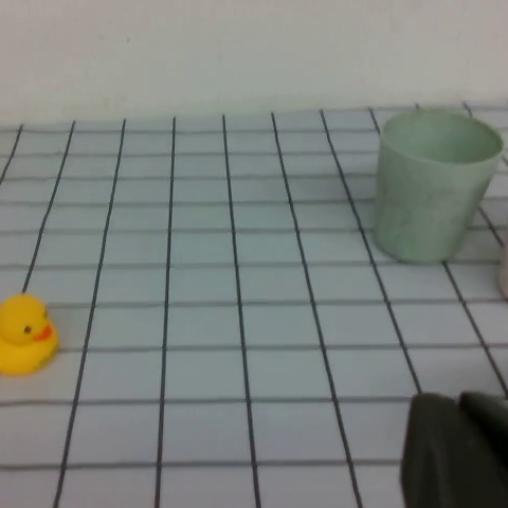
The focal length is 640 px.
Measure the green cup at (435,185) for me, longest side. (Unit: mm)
102
